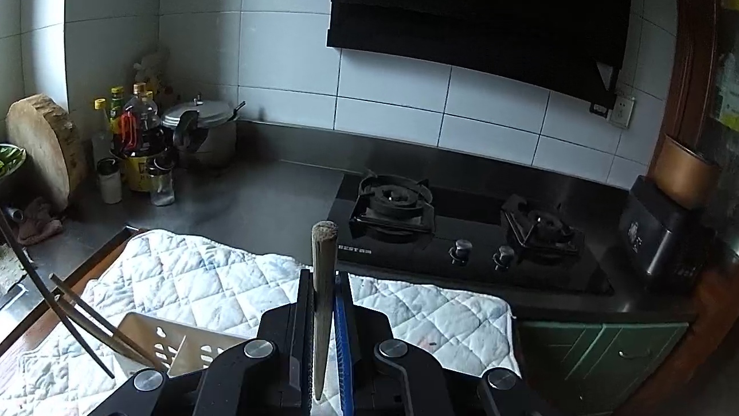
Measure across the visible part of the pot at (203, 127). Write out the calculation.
Real size ≈ 19.9 cm
Edge pixels: (195, 166), (205, 100)
Size in pixels = √((205 − 195)² + (166 − 100)²) = 67 px
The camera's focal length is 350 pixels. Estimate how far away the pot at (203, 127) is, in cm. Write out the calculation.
Depth = focal length × real size ÷ size in pixels = 350 × 19.9 ÷ 67 = 104.0 cm
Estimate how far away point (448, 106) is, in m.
1.01
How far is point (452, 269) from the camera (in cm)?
72.5
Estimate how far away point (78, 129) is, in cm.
83.2
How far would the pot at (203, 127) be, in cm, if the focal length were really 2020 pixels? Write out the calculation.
Depth = focal length × real size ÷ size in pixels = 2020 × 19.9 ÷ 67 = 600.0 cm
